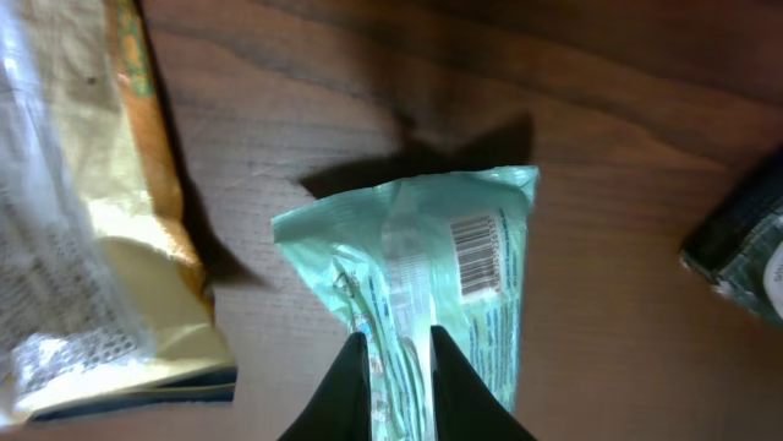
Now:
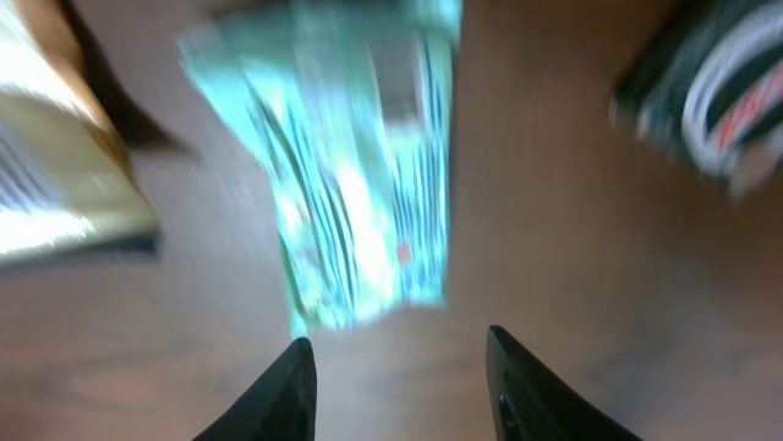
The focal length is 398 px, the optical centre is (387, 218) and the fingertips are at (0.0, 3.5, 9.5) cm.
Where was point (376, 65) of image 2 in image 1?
[457, 246]
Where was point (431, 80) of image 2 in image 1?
[508, 251]
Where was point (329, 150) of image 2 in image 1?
[408, 317]
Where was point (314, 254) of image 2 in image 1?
[386, 407]
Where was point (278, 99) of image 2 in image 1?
[360, 271]
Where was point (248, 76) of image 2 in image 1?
[335, 251]
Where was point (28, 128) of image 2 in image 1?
[133, 277]
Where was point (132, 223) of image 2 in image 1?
[213, 364]
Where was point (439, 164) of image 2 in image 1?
[515, 319]
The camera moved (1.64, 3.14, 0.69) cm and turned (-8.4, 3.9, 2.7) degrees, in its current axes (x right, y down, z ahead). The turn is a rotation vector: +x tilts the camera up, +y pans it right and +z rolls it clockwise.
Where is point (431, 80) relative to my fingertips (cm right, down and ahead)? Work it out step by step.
Match in image 1: (508, 251)
Lens distortion: small
Without the rotation = (508, 251) rotated by (8.4, -3.9, -2.7) degrees = (479, 187)
Parallax in y = 187 − 80 = 107 px
Pixels from centre = 187 − 218 = -31 px
Depth = (focal length × move down − pixels from centre × move ahead) ÷ parallax = (398 × 3.14 − (-31) × 0.69) ÷ 107 = (1249.72 − (-21.39)) ÷ 107 = 1271.11 ÷ 107 = 11.9 cm
Right of the camera = (x − centre x) × depth ÷ focal length = (431 − 387) × 11.9 ÷ 398 = 1.3 cm
Down from the camera = (y − centre y) × depth ÷ focal length = (80 − 218) × 11.9 ÷ 398 = -4.1 cm
From the fingertips = (right, down, depth) − fingertips = (1.3, -4.1, 11.9) − (0.0, 3.5, 9.5) = (1.3, -7.6, 2.4) cm
If I closed now, would that point be between the fingertips? no
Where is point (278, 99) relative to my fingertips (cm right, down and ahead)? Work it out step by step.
Match in image 1: (360, 271)
Lens distortion: small
Without the rotation = (360, 271) rotated by (8.4, -3.9, -2.7) degrees = (334, 214)
Parallax in y = 214 − 99 = 115 px
Pixels from centre = 214 − 218 = -4 px
Depth = (focal length × move down − pixels from centre × move ahead) ÷ parallax = (398 × 3.14 − (-4) × 0.69) ÷ 115 = (1249.72 − (-2.76)) ÷ 115 = 1252.48 ÷ 115 = 10.9 cm
Right of the camera = (x − centre x) × depth ÷ focal length = (278 − 387) × 10.9 ÷ 398 = -3.0 cm
Down from the camera = (y − centre y) × depth ÷ focal length = (99 − 218) × 10.9 ÷ 398 = -3.3 cm
From the fingertips = (right, down, depth) − fingertips = (-3.0, -3.3, 10.9) − (0.0, 3.5, 9.5) = (-3.0, -6.8, 1.4) cm
If I closed now, would that point be between the fingertips? no
